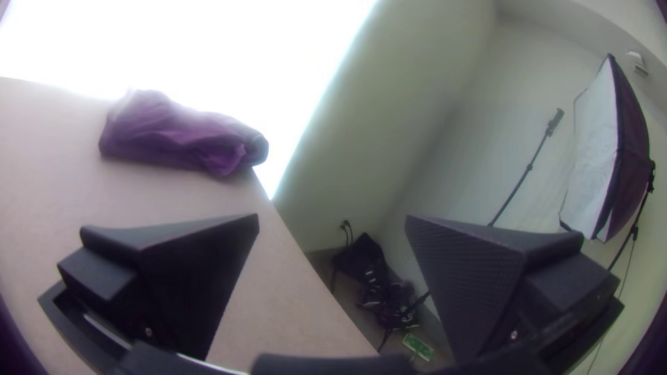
### I want to know how far the light stand at (x=529, y=168) is from the camera. Measure in centimeters. Roughly is fine.
75 cm

### Depth-wise, how much farther is the point at (x=347, y=76) than the point at (x=225, y=193) (centimeters)? Roughly is fine.
52 cm

### which of the point at (x=439, y=81) and the point at (x=356, y=342) does the camera see from farther away
The point at (x=439, y=81)

